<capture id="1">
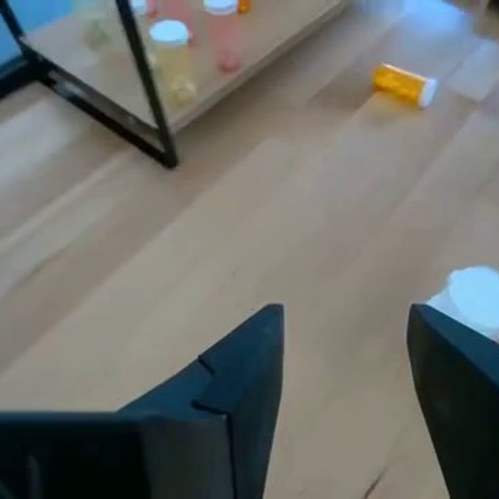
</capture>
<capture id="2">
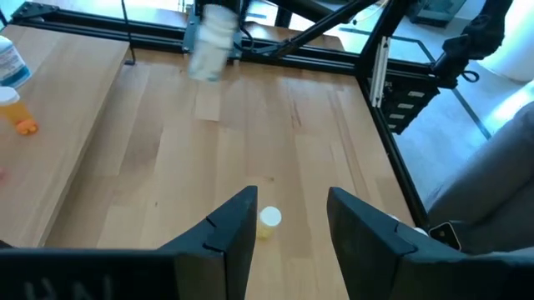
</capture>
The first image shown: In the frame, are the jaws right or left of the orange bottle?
left
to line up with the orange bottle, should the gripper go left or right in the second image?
left
